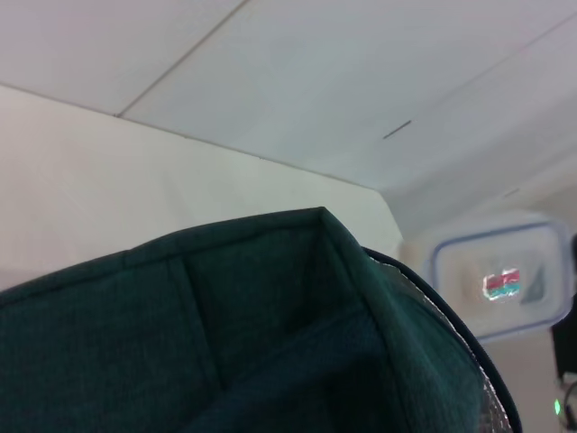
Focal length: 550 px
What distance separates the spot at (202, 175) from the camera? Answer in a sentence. The camera is 55.0 centimetres from the spot at (202, 175).
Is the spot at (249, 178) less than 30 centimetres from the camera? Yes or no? No.
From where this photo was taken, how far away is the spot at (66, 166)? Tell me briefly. Roughly 41.0 centimetres from the viewpoint.
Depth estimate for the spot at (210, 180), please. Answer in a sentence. The camera is 55.6 centimetres from the spot at (210, 180).
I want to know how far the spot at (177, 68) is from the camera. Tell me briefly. Roughly 45.2 centimetres.
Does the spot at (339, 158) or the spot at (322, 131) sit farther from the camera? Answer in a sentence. The farther one is the spot at (339, 158).
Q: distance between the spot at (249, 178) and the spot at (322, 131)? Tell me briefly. Around 11.0 centimetres, point to point.
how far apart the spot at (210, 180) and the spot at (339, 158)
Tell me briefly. Best guess: 25.9 centimetres.
